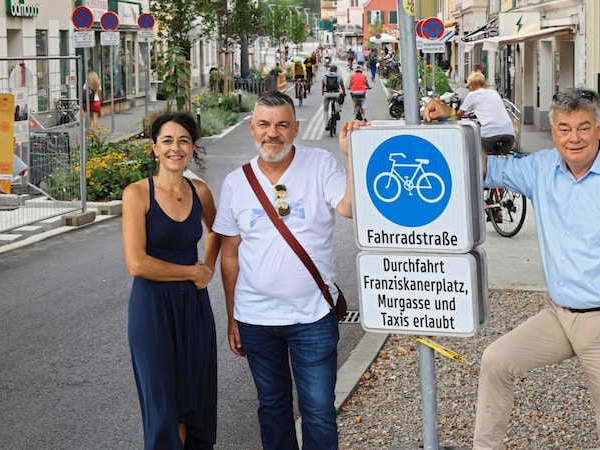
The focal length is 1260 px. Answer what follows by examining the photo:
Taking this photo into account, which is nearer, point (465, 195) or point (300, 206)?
point (465, 195)

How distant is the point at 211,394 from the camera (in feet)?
18.3

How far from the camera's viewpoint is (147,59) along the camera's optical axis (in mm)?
41384

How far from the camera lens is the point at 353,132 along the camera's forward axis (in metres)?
4.48

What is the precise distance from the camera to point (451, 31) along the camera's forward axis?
7732 centimetres

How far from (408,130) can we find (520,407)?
111 inches

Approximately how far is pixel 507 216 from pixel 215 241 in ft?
29.7

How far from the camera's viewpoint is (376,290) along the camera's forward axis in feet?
15.1

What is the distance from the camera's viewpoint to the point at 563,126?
16.2 ft

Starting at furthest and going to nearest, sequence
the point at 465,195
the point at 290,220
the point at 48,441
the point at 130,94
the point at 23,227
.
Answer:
the point at 130,94
the point at 23,227
the point at 48,441
the point at 290,220
the point at 465,195

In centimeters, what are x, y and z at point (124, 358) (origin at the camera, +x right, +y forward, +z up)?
(-120, 866, -91)

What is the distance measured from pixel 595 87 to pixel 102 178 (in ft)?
44.6

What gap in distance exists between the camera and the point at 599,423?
5.02m

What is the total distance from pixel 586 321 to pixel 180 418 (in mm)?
1802

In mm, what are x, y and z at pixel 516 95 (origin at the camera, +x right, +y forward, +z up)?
(7028, 40655, 4205)

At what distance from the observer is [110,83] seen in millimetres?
42424

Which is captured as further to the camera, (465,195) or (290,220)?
(290,220)

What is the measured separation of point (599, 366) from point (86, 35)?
23.0 meters

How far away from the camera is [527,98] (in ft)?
126

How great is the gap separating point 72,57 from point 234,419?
9.41m

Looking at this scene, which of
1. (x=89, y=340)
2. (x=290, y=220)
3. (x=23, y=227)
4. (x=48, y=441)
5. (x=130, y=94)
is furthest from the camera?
(x=130, y=94)

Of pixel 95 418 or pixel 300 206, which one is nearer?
pixel 300 206

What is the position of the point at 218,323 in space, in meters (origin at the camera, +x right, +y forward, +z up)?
(-0.64, 9.87, -0.77)
